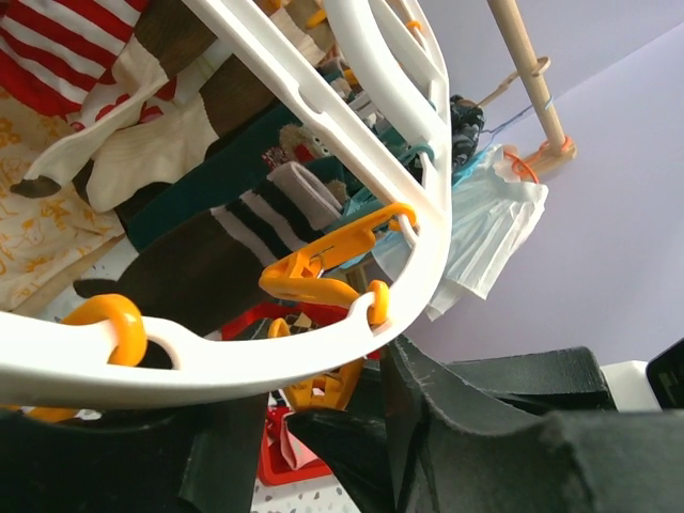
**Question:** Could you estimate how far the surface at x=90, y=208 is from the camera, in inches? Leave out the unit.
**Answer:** 18.5

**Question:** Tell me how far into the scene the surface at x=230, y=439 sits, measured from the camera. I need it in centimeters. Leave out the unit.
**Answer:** 8.2

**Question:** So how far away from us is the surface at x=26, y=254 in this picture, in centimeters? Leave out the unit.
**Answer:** 45.3

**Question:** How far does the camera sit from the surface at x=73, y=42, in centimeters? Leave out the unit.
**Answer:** 34.3

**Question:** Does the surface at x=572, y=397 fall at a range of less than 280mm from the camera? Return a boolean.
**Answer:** True

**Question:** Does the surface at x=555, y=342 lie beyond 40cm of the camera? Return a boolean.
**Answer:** True

